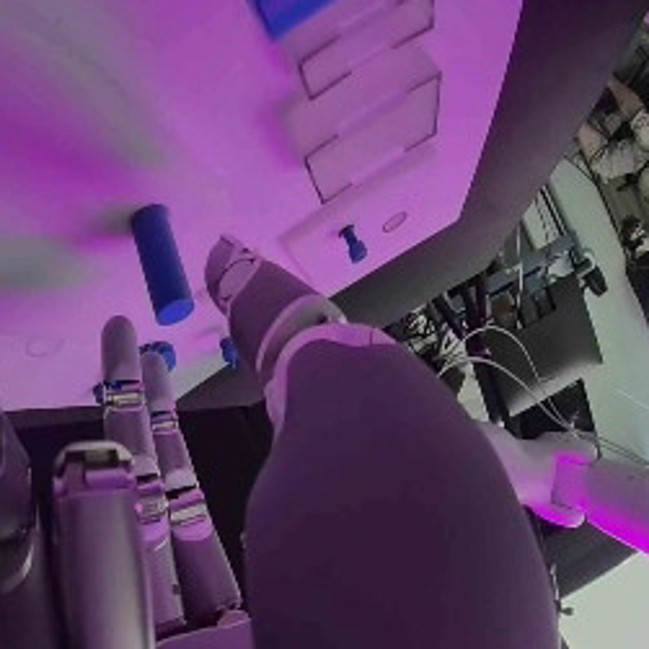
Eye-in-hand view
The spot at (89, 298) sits 15.9 cm from the camera.
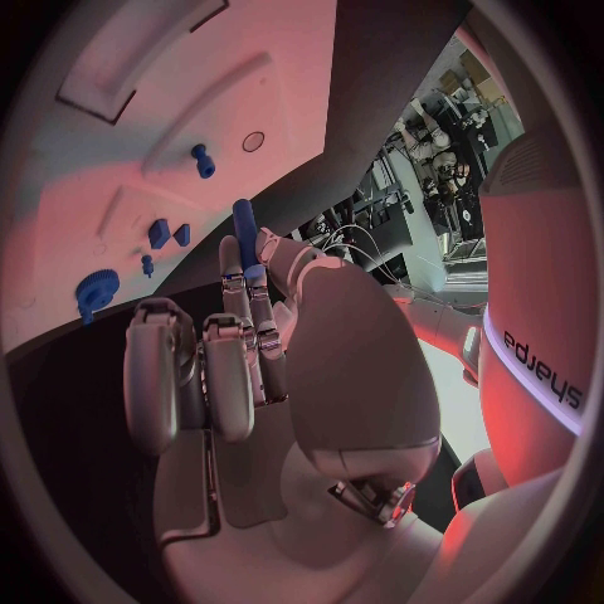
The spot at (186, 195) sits 13.2 cm from the camera.
